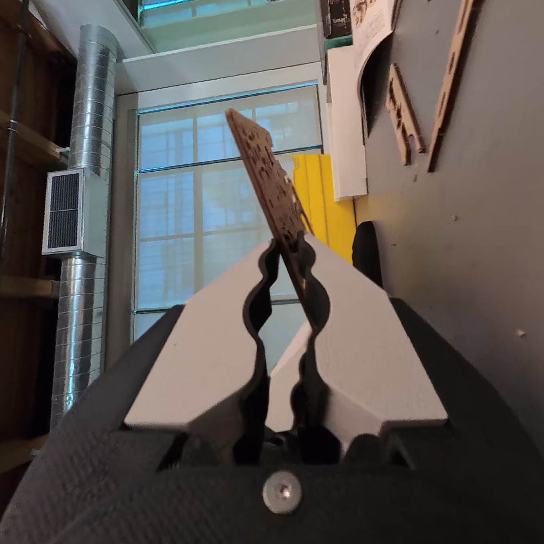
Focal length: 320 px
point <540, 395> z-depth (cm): 8.7
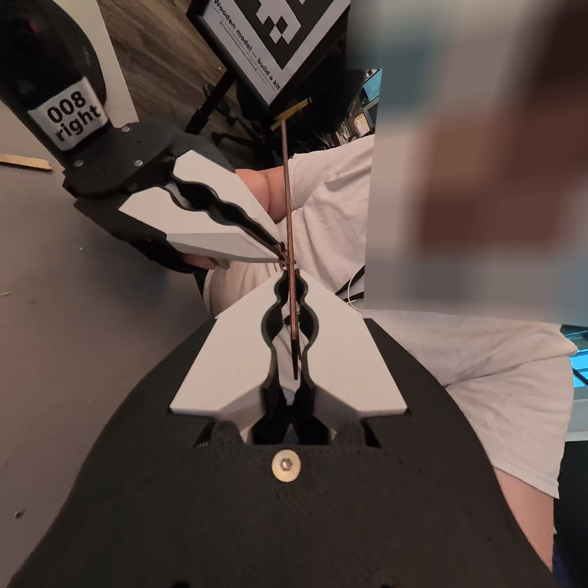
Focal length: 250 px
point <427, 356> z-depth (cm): 30.0
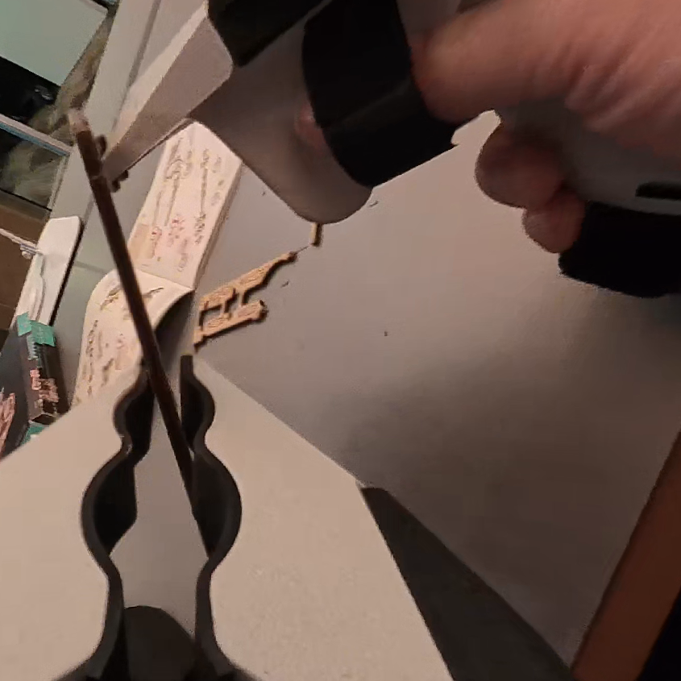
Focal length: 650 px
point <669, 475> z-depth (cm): 18.0
